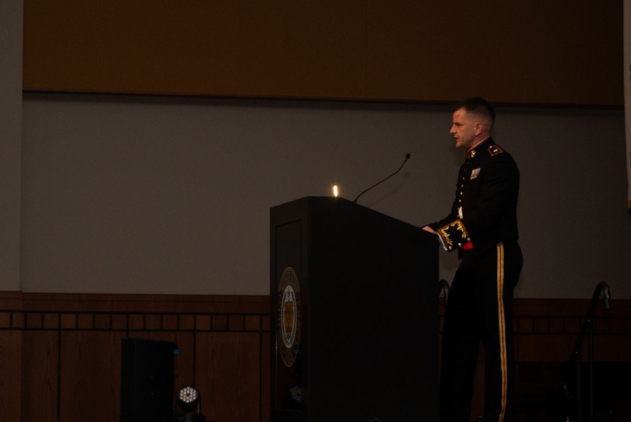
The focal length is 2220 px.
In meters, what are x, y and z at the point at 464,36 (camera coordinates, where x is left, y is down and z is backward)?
(-0.91, -1.07, -13.54)

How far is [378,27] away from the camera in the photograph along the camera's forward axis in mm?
13413

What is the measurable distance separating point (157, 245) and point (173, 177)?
1.38ft

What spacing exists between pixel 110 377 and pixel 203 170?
1382mm

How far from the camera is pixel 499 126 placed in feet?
45.3

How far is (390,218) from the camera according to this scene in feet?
23.0

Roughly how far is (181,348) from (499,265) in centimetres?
543

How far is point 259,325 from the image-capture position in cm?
1316

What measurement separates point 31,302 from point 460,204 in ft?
16.6

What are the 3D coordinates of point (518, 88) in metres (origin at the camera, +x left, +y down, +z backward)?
(-1.24, -0.75, -13.53)

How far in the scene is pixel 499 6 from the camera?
1359 cm

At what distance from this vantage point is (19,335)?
12336 mm

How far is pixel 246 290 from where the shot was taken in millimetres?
13237

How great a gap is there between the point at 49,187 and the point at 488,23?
286cm

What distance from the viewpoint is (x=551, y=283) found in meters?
13.6

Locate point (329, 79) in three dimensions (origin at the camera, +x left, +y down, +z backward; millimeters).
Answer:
(-85, -786, -13281)

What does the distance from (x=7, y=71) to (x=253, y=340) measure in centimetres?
215

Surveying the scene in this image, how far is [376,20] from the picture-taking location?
13414 mm
